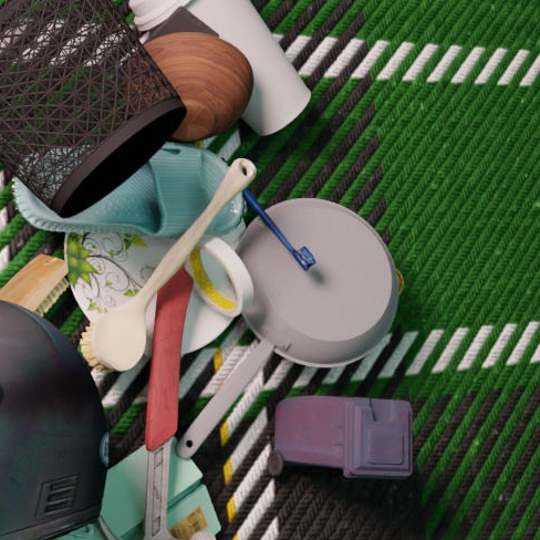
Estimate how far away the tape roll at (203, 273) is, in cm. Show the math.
Edges: (200, 244), (241, 313)
Physical size parallel to the image plane ≈ 8.7 cm
Size in pixels = √((241 − 200)² + (313 − 244)²) = 80 px
Focal length ≈ 1020 px
Depth = focal length × physical size / size in pixels = 1020 × 8.7 / 80 = 110.9 cm
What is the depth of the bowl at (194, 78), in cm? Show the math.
Edges: (179, 31), (208, 138)
Physical size parallel to the image plane ≈ 12.3 cm
Size in pixels = √((208 − 179)² + (138 − 31)²) = 111 px
Depth = focal length × physical size / size in pixels = 1020 × 12.3 / 111 = 113.0 cm
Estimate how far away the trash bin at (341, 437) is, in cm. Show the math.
Edges: (273, 434), (412, 439)
Physical size parallel to the image plane ≈ 15.4 cm
Size in pixels = √((412 − 273)² + (439 − 434)²) = 139 px
Depth = focal length × physical size / size in pixels = 1020 × 15.4 / 139 = 113.0 cm
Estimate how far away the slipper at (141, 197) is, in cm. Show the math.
Edges: (13, 193), (241, 194)
Physical size parallel to the image plane ≈ 24.6 cm
Size in pixels = √((241 − 13)² + (194 − 193)²) = 228 px
Depth = focal length × physical size / size in pixels = 1020 × 24.6 / 228 = 110.1 cm
